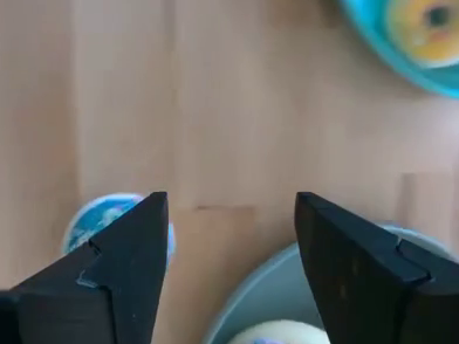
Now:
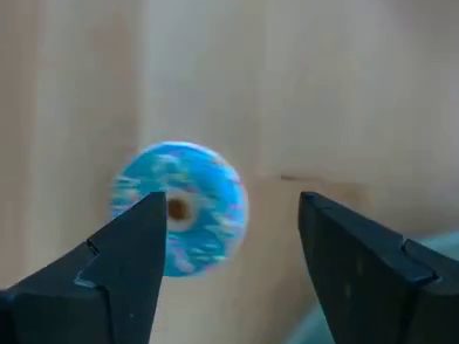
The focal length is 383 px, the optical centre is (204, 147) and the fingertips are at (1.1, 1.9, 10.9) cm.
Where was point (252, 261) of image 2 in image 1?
[178, 275]
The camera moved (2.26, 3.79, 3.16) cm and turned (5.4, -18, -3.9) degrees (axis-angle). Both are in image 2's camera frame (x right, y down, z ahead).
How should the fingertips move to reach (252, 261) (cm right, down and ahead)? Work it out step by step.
Same point in image 1: (178, 275)
Lens distortion: small
Corrected for the turn = (178, 275) rotated by (-5.4, 18, 3.9) degrees = (291, 323)
Shift in y = 323 − 261 = 62 px
Pixels from centre = 323 − 147 = 176 px
Depth = (focal length × move down − pixels from centre × move ahead) ÷ shift = (383 × 3.79 − 176 × 3.16) ÷ 62 = (1451.57 − 556.16) ÷ 62 = 895.41 ÷ 62 = 14.4 cm
Right of the camera = (x − centre x) × depth ÷ focal length = (252 − 204) × 14.4 ÷ 383 = 1.8 cm
Down from the camera = (y − centre y) × depth ÷ focal length = (261 − 147) × 14.4 ÷ 383 = 4.3 cm
Offset = (right, down, depth) − fingertips = (1.8, 4.3, 14.4) − (1.1, 1.9, 10.9) = (0.7, 2.4, 3.5) cm
Between the fingers? no
